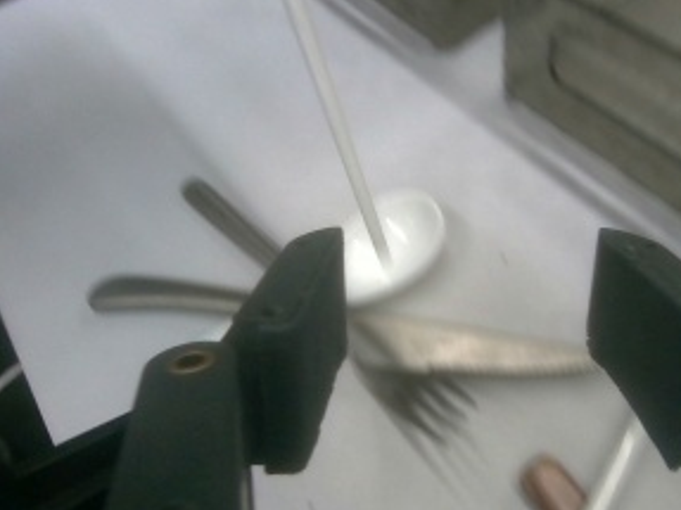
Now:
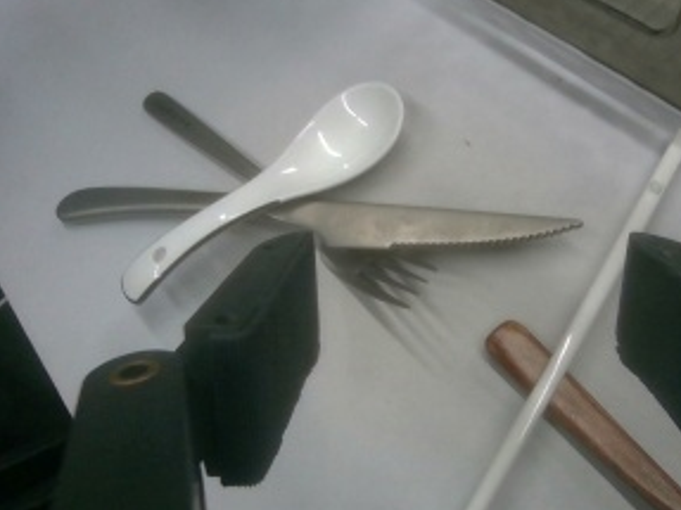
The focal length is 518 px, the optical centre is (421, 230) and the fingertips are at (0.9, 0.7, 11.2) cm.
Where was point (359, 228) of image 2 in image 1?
[396, 346]
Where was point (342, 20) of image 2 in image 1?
[382, 118]
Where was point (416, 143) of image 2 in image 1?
[455, 257]
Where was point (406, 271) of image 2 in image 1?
[444, 398]
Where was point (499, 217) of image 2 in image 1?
[536, 343]
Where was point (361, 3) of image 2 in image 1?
[401, 103]
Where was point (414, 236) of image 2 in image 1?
[450, 357]
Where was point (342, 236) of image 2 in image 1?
[379, 352]
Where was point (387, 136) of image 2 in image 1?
[426, 250]
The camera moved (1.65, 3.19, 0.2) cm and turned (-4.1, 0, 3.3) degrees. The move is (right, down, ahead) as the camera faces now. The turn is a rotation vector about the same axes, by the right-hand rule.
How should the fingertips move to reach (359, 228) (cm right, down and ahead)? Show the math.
In image 1: (396, 346)
Lens distortion: small
Without the rotation = (396, 346) rotated by (4.1, 0, -3.3) degrees = (402, 309)
Disparity in y = 309 - 228 = 81 px
Pixels from centre = 309 - 230 = 79 px
Depth = (focal length * move down - pixels from centre * move ahead) / disparity = (518 * 3.19 - 79 * 0.2) / 81 = (1652.42 - 15.8) / 81 = 1636.62 / 81 = 20.2 cm
Right of the camera = (x - centre x) * depth / focal length = (359 - 421) * 20.2 / 518 = -2.4 cm
Down from the camera = (y - centre y) * depth / focal length = (228 - 230) * 20.2 / 518 = -0.1 cm
Offset = (right, down, depth) - fingertips = (-2.4, -0.1, 20.2) - (0.9, 0.7, 11.2) = (-3.3, -0.8, 9.0) cm
Would the fingertips close on that exact spot? no
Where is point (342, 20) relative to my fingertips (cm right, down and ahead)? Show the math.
In image 1: (382, 118)
Lens distortion: small
Without the rotation = (382, 118) rotated by (4.1, 0, -3.3) degrees = (374, 81)
Disparity in y = 81 - 20 = 61 px
Pixels from centre = 81 - 230 = -149 px
Depth = (focal length * move down - pixels from centre * move ahead) / disparity = (518 * 3.19 - (-149) * 0.2) / 61 = (1652.42 - (-29.8)) / 61 = 1682.22 / 61 = 27.6 cm
Right of the camera: about -4.2 cm
Down from the camera: about -11.3 cm
Offset = (right, down, depth) - fingertips = (-4.2, -11.3, 27.6) - (0.9, 0.7, 11.2) = (-5.1, -12.0, 16.4) cm
Would the fingertips close on that exact spot? no
